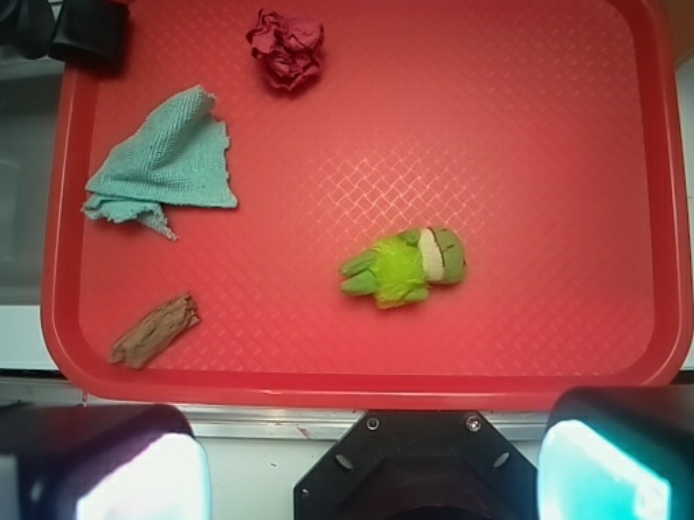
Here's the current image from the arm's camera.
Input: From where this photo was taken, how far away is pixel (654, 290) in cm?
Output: 28.5 centimeters.
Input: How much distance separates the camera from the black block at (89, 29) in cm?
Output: 29.6 centimeters.
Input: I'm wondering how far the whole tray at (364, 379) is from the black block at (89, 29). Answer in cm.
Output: 29.7 centimeters.
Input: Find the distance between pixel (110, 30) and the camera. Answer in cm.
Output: 30.4 centimeters.
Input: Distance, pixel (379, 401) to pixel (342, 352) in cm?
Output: 4.0 centimeters.
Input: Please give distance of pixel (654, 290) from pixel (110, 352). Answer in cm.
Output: 36.3 centimeters.
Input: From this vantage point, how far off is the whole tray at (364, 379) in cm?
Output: 28.7 centimeters.
